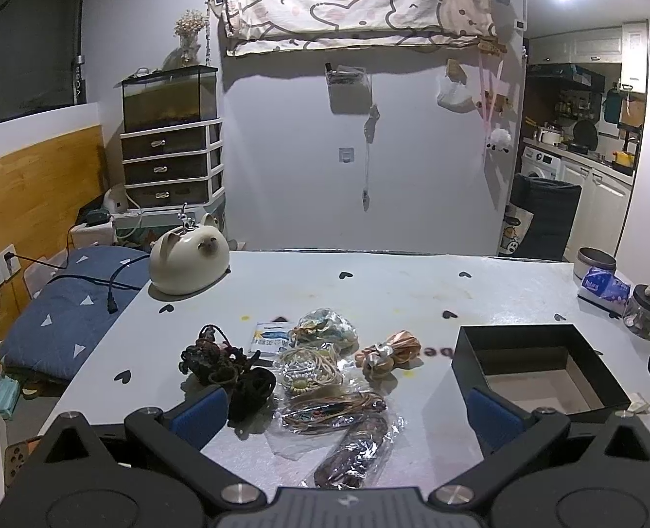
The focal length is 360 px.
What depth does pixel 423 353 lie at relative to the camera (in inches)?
20.11

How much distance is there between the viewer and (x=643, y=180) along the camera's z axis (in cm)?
145.5

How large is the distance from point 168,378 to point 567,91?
3.86m

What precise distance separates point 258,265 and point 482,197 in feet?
3.29

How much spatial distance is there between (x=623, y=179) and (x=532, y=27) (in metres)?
1.66

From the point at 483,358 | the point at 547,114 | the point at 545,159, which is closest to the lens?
the point at 483,358

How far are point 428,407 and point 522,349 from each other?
178 millimetres

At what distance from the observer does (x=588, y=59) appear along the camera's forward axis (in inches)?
73.91

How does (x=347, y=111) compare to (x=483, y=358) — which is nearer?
(x=483, y=358)

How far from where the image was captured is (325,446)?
36.6 cm

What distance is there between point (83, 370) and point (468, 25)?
4.758 feet

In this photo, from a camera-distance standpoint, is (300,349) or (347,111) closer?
(300,349)

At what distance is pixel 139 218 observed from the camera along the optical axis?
112.1cm

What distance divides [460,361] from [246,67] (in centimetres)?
121.8

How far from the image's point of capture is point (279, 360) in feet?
1.57

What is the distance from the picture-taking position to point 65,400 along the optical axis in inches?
15.72

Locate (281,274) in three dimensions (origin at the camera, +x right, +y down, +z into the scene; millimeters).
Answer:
(-89, 20, 733)

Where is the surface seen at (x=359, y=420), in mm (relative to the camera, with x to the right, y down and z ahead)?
(38, 180, 389)

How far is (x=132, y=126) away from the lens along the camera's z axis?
107.8 centimetres

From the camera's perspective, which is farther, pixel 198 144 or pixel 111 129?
pixel 111 129

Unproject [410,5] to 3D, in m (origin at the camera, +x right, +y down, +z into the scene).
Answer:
(0.277, -0.928, 1.016)

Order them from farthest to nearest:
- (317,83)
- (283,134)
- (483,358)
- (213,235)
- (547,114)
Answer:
(547,114) → (283,134) → (317,83) → (213,235) → (483,358)

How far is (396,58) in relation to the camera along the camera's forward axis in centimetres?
113.8
